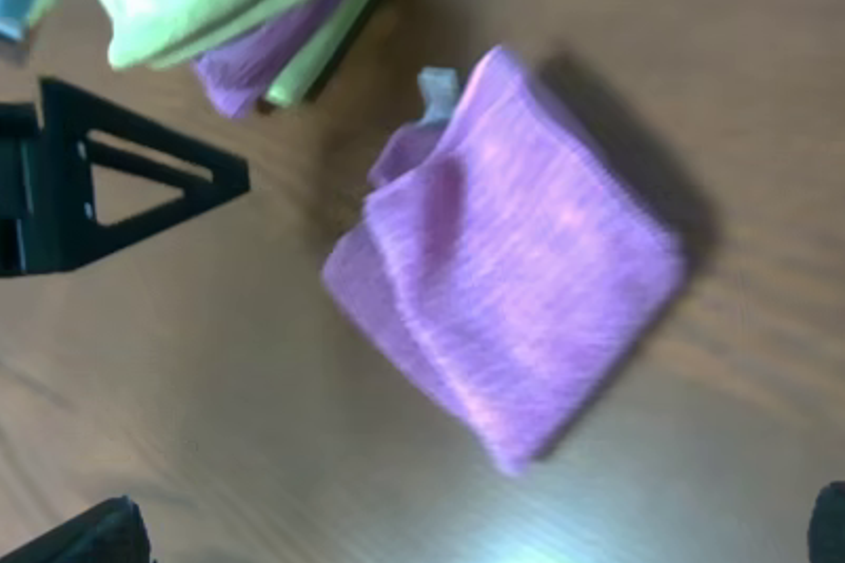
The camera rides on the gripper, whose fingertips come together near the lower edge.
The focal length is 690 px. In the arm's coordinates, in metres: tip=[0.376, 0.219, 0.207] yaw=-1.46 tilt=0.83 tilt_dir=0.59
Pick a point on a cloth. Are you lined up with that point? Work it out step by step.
Cloth: pixel (502, 275)
Going straight down, the gripper lands at: (702, 513)
Offset right in the image ~ -0.073 m
Offset up in the image ~ 0.104 m
Image right, in the arm's axes = (cos(yaw), sin(yaw)) = (cos(-1.46), sin(-1.46)) = (0.111, -0.994)
Image up, in the arm's axes = (-sin(yaw), cos(yaw)) = (0.994, 0.111)
Move = offset right * image right + offset up * image up = -0.073 * (0.111, -0.994) + 0.104 * (0.994, 0.111) = (0.095, 0.084) m
Goal = tip + move = (0.376, 0.219) + (0.095, 0.084) = (0.471, 0.303) m
Distance to move = sqrt(0.095**2 + 0.084**2) = 0.127 m
Lined up (within 0.02 m)? 0.127 >= 0.02, so no
